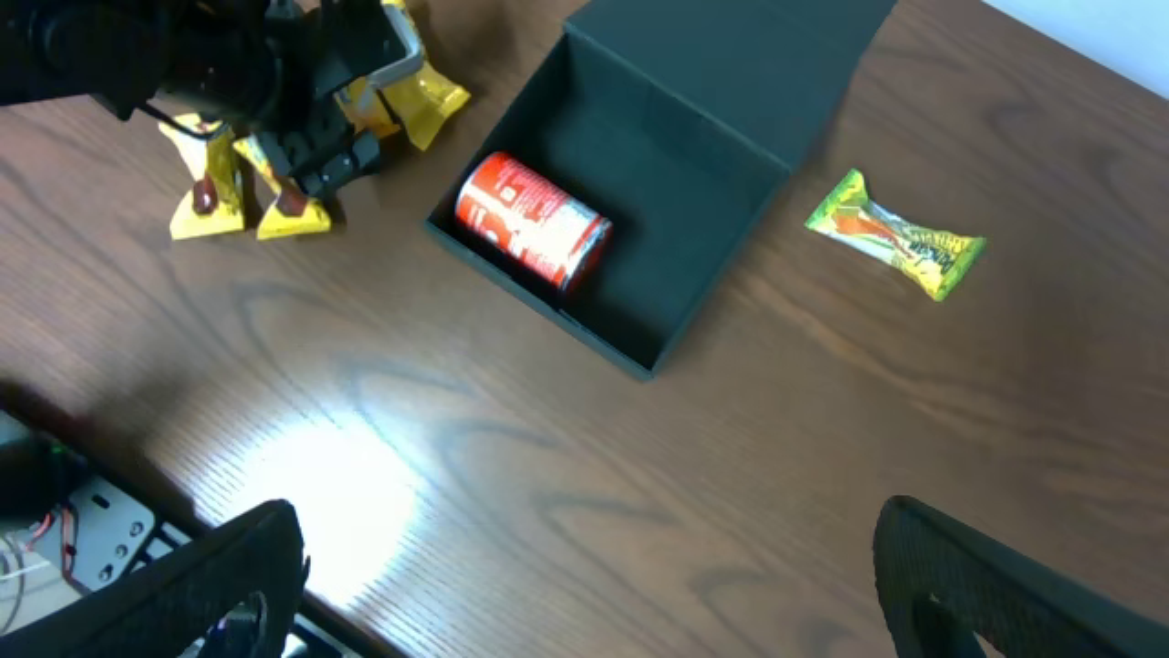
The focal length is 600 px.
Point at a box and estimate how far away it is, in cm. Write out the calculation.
Position in the image: (667, 116)
Edges: (556, 46), (772, 196)
Span in pixels = sqrt((772 - 556)**2 + (196 - 46)**2) = 263 px
Physical span ~ 20.0 cm
Depth = focal length * physical span / span in pixels = 600 * 20.0 / 263 = 45.6 cm
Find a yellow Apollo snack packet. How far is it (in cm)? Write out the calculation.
Position in the image: (932, 254)
Edges: (830, 195), (965, 272)
Span in pixels = sqrt((965 - 830)**2 + (272 - 195)**2) = 155 px
Physical span ~ 12.0 cm
Depth = focal length * physical span / span in pixels = 600 * 12.0 / 155 = 46.5 cm
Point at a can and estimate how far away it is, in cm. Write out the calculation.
Position in the image: (521, 212)
Edges: (510, 253), (555, 186)
Span in pixels = sqrt((555 - 510)**2 + (253 - 186)**2) = 81 px
Physical span ~ 5.9 cm
Depth = focal length * physical span / span in pixels = 600 * 5.9 / 81 = 43.7 cm
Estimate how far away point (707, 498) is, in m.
0.472
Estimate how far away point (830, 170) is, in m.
0.505
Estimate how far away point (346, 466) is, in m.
0.475
